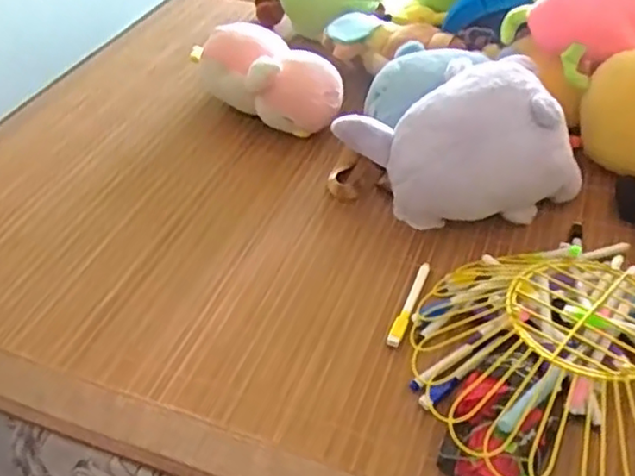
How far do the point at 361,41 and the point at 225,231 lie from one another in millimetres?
369

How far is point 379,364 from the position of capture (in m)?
0.601

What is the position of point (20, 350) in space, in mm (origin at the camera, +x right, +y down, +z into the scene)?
(-295, 112, 639)

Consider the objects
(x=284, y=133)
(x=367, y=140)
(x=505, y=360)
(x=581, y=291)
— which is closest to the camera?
(x=505, y=360)

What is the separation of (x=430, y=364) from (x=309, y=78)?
0.418 meters

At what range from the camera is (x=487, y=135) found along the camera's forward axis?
0.674 meters

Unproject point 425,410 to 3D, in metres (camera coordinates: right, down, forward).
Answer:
(0.095, 0.151, 0.566)

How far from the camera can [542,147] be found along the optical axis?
67.8cm

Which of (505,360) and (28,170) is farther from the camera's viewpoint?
(28,170)

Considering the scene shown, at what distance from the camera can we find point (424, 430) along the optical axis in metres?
0.556

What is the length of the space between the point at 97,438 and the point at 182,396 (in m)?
0.080

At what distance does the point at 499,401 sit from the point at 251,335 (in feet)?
0.799

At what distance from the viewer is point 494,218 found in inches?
29.48

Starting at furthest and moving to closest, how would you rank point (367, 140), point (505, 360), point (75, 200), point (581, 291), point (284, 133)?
point (284, 133) > point (75, 200) > point (367, 140) > point (581, 291) > point (505, 360)

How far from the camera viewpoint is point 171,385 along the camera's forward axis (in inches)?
23.60

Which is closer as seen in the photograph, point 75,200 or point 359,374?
point 359,374

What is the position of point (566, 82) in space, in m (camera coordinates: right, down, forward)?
(0.304, -0.190, 0.786)

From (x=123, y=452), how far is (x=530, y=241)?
0.475m

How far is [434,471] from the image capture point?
534 mm

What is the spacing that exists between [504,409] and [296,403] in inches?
7.09

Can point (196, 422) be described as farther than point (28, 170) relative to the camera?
No

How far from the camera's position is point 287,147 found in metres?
0.881

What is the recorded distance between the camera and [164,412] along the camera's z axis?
58.0cm
